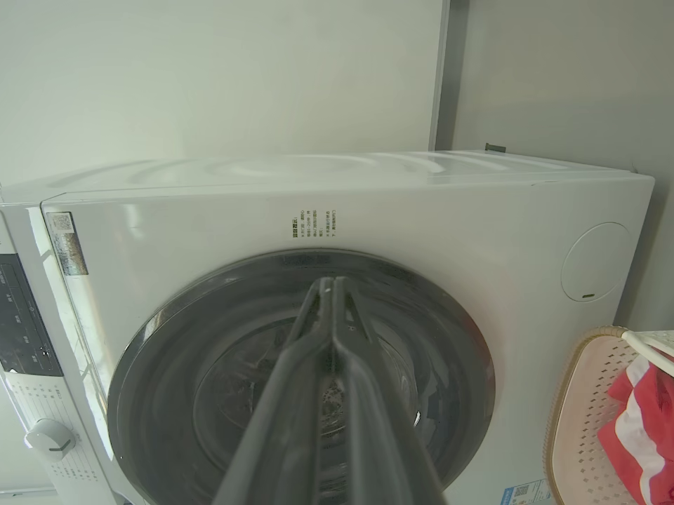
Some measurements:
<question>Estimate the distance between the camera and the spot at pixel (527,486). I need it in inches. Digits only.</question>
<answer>22.3</answer>
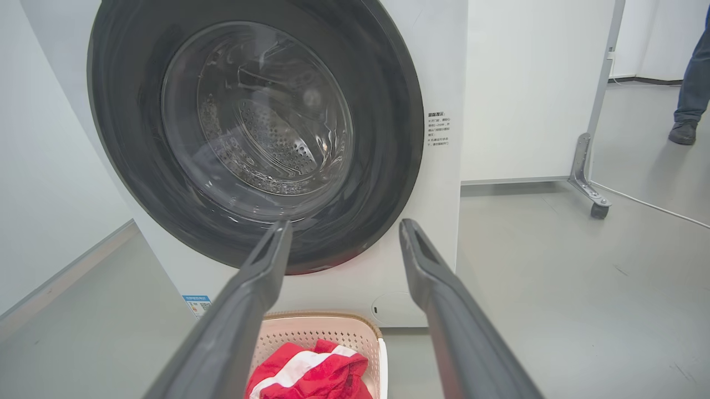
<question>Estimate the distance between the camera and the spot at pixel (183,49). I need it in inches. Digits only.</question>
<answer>14.3</answer>
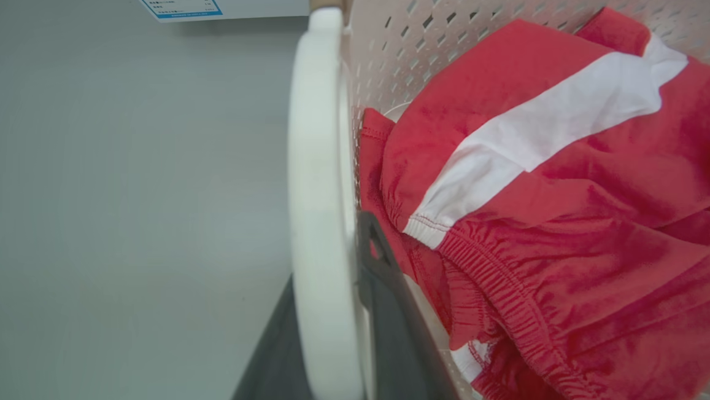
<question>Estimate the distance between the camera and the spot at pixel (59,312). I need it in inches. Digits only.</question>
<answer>7.3</answer>
